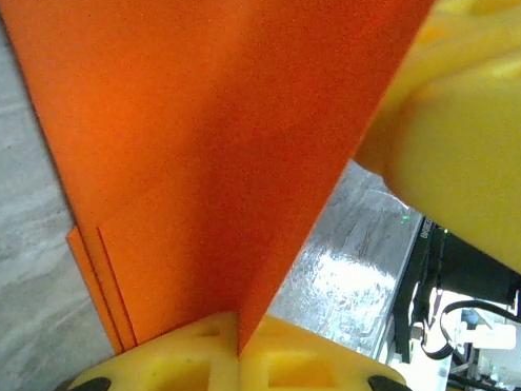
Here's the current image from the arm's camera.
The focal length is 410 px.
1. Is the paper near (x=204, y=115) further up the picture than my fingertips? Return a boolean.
True
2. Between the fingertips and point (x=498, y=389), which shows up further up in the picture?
The fingertips
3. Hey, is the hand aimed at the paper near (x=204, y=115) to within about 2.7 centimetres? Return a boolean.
False
